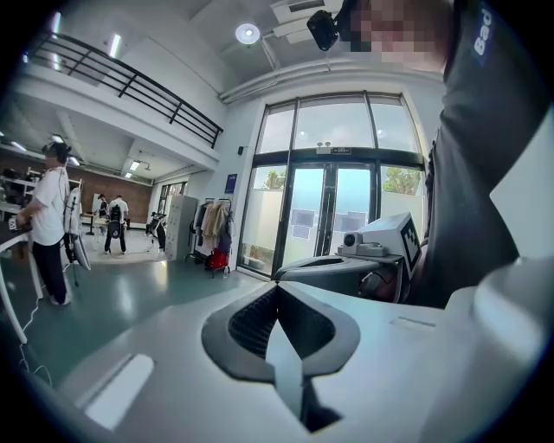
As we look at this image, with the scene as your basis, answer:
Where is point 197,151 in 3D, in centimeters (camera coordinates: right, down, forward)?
(-182.0, -156.6, 255.7)

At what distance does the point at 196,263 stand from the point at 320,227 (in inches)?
109.66

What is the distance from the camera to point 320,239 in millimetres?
2156

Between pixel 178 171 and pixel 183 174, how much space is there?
0.434m

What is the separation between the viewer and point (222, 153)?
9.931ft

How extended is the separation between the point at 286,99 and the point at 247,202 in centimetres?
288.5

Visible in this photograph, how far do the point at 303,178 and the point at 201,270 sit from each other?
277.0 centimetres

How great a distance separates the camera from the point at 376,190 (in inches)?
71.85

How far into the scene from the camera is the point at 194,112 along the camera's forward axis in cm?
229.2

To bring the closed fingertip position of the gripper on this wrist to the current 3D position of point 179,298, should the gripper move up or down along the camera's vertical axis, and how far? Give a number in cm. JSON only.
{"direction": "down", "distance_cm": 102.8}

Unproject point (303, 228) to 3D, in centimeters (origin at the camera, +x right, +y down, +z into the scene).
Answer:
(48.4, 17.2, 231.0)

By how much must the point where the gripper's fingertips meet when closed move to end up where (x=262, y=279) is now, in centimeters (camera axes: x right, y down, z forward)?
(-28.5, 115.4, 237.5)

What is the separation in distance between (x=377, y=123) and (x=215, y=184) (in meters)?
3.767

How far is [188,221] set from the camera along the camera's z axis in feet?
9.985

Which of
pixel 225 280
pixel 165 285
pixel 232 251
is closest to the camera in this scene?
pixel 165 285

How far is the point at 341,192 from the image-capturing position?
208.3 centimetres

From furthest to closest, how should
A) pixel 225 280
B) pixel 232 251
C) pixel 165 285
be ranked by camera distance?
pixel 232 251 > pixel 225 280 > pixel 165 285

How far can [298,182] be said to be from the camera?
2443 millimetres

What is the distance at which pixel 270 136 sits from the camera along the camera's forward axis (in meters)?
2.810

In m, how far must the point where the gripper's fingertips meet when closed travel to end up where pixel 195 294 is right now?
2.159

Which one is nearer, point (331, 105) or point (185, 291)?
point (185, 291)

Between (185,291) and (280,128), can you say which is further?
(280,128)

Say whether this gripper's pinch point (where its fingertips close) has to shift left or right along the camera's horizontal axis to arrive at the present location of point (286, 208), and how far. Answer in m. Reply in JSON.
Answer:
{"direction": "right", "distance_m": 0.176}

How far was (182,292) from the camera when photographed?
1.526 metres

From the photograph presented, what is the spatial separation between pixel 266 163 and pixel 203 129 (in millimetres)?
1971

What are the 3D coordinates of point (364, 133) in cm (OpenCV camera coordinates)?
(164.9, -160.3, 189.9)

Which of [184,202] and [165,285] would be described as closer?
[165,285]
